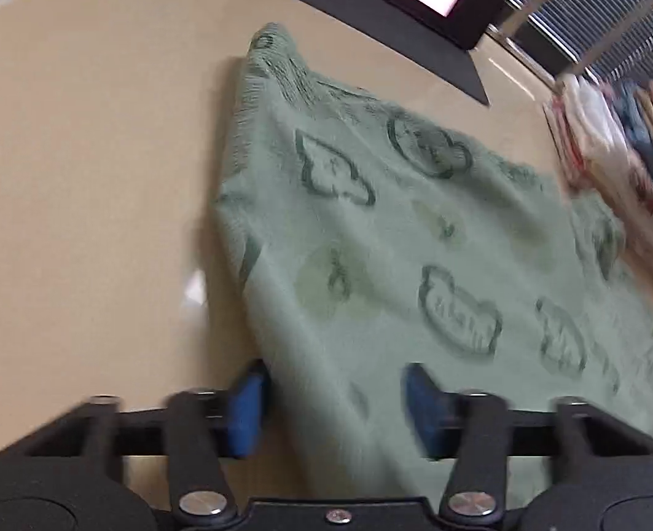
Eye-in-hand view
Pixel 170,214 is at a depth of 177 mm.
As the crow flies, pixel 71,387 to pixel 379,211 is 171 mm.
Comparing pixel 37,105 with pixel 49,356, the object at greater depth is pixel 37,105.
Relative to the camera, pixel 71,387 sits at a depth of 126 mm.
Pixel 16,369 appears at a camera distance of 118 mm.
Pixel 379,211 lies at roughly 240 mm from the camera.
